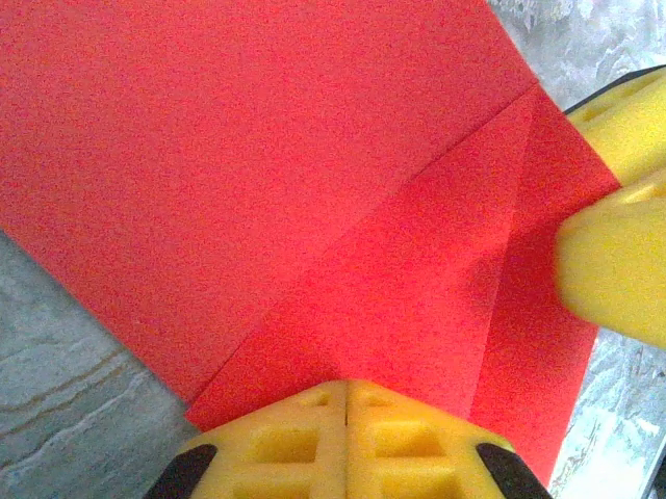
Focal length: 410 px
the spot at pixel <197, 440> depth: 0.065 m
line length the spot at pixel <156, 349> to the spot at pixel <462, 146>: 0.082 m
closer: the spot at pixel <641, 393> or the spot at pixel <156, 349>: the spot at pixel <156, 349>
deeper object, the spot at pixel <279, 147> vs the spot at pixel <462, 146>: the spot at pixel <462, 146>
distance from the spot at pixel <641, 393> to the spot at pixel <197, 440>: 0.241 m
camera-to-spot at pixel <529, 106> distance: 0.108 m
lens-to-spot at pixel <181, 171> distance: 0.070 m
